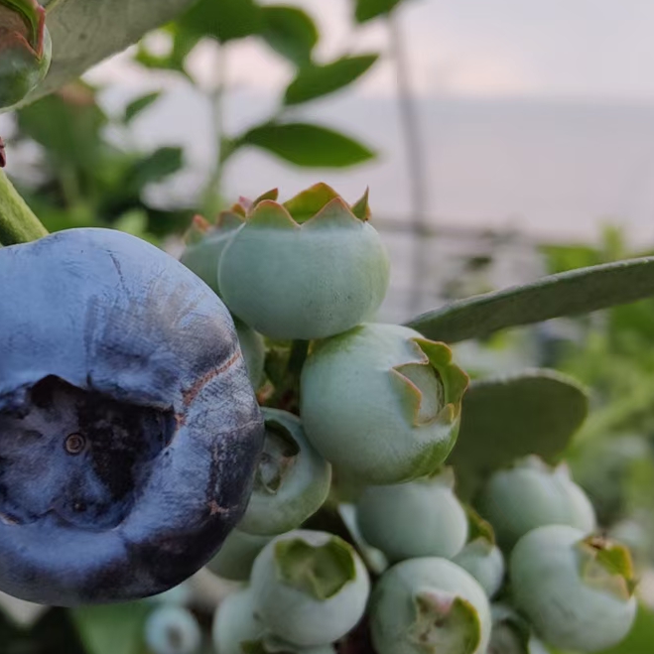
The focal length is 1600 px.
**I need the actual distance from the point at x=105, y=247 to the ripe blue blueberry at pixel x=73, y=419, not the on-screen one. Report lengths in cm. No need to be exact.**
Approximately 1 cm

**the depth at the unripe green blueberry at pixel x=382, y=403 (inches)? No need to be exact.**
Approximately 4 in

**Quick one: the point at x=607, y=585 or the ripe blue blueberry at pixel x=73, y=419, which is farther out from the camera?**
The point at x=607, y=585

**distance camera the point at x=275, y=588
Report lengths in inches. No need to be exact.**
Approximately 4 in

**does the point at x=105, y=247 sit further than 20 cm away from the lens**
Nope

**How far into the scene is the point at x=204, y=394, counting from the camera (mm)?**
Approximately 89 mm

